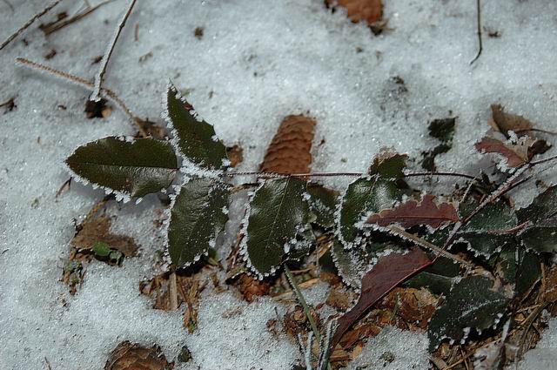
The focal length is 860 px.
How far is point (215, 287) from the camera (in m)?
0.452
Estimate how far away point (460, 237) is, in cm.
42.6
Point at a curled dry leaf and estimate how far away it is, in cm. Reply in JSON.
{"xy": [380, 285], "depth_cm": 42.3}
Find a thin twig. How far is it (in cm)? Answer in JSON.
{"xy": [89, 87], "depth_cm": 47.0}
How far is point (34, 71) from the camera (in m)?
0.487
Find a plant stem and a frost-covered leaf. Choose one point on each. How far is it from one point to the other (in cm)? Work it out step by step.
Plant stem: pixel (303, 304), depth ≈ 43.5 cm
Frost-covered leaf: pixel (125, 164), depth ≈ 41.4 cm
Difference in the image plane ≈ 11.1 cm
Depth difference = 43.5 − 41.4 = 2.1 cm
Straight-line distance = √(difference in the image plane² + depth difference²) = √(11.1² + 2.1²) = 11.3 cm
